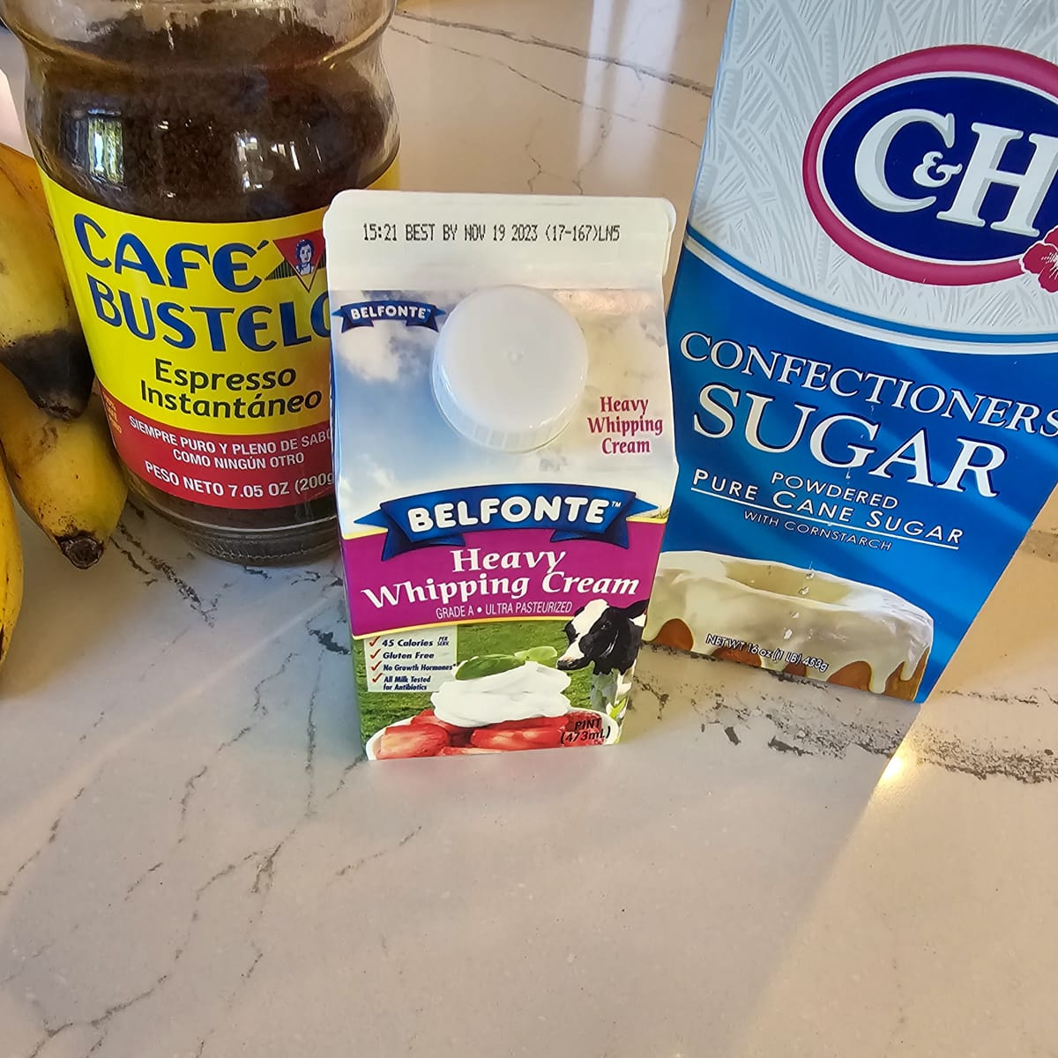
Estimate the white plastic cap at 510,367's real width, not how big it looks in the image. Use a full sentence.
The estimated width of the white plastic cap at 510,367 is 1.4 inches.
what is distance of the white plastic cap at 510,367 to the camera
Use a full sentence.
The white plastic cap at 510,367 appears at a camera distance of 13.6 inches.
